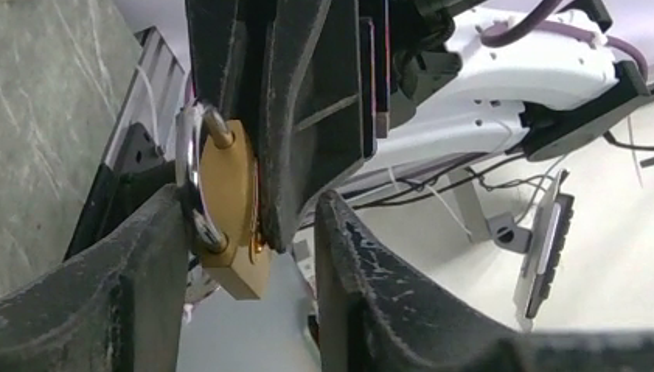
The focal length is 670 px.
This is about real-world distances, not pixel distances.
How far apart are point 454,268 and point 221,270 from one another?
3.823 feet

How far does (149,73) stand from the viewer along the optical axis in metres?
0.703

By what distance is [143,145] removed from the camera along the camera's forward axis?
24.10 inches

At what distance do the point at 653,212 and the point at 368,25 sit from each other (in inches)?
44.75

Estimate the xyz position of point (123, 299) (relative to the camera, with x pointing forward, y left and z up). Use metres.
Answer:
(0.085, 0.026, -0.014)

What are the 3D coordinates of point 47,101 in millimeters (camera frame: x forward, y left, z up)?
(491, 212, 63)

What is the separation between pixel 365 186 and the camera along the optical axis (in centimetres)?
86.8

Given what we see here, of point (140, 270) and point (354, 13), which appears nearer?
point (140, 270)

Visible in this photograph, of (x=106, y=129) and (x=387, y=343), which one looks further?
(x=106, y=129)

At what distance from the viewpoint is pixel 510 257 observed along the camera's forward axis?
1262 mm

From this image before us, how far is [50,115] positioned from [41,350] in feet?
1.552

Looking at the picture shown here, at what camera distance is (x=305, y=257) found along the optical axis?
1.000 meters

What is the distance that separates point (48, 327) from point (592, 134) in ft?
1.742

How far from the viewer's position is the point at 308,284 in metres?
1.021

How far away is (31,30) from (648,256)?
116.4 centimetres

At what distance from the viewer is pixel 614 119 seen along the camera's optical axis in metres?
0.520

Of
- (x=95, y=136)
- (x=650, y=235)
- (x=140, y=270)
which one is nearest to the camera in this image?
(x=140, y=270)

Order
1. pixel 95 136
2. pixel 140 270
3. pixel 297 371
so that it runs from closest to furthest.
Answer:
pixel 140 270 → pixel 95 136 → pixel 297 371

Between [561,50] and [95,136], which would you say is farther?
[95,136]

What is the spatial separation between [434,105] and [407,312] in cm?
40.5

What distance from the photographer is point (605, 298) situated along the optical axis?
4.477 ft

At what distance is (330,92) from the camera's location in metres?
0.220

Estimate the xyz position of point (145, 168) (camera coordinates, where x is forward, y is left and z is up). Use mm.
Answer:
(594, 163, 15)
